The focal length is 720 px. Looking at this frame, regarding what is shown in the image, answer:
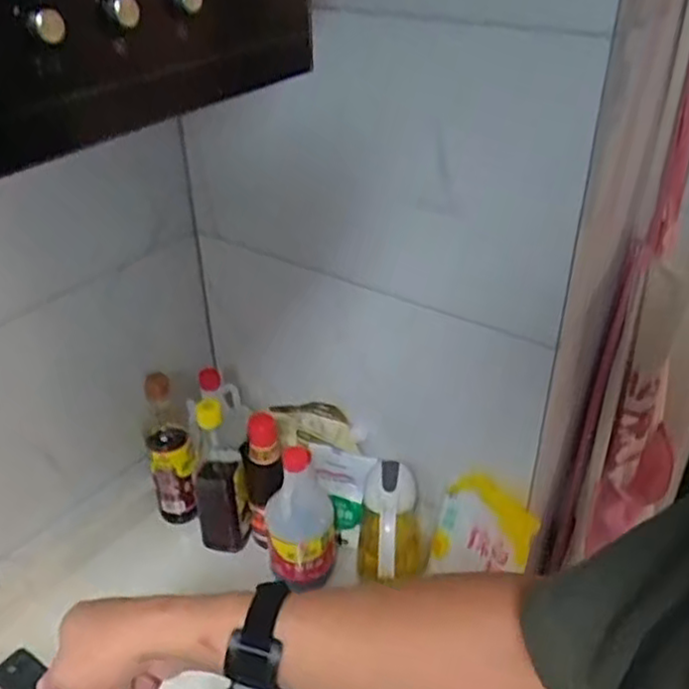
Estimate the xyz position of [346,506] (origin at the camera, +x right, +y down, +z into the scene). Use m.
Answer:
(0.004, 0.239, 1.058)

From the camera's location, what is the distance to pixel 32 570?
38.84 inches

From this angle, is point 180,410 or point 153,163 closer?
point 153,163

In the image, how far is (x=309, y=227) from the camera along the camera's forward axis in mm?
1003

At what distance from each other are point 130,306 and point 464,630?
31.17 inches

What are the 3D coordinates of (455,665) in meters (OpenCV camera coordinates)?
(0.069, 0.201, 0.449)

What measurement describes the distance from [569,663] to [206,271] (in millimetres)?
863

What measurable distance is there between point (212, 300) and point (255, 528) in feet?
1.17

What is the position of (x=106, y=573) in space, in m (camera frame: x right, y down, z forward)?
(-0.350, 0.337, 1.058)

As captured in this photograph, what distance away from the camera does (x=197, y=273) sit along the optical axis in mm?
1109

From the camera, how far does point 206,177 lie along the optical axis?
1.01 m

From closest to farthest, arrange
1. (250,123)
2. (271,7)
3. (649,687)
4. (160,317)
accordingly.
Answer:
(649,687) → (271,7) → (250,123) → (160,317)

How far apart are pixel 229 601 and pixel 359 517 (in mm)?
573

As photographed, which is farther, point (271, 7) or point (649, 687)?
point (271, 7)

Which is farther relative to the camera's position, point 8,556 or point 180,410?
point 180,410

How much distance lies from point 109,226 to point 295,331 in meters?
0.31

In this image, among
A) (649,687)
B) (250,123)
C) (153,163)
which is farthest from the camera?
(153,163)

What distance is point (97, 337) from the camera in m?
1.06

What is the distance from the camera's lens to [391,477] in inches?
36.96

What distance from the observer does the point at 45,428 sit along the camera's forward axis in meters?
1.00

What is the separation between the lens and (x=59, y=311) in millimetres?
1028

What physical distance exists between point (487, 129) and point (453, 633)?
1.684 ft

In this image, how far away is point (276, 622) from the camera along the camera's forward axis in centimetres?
48.1
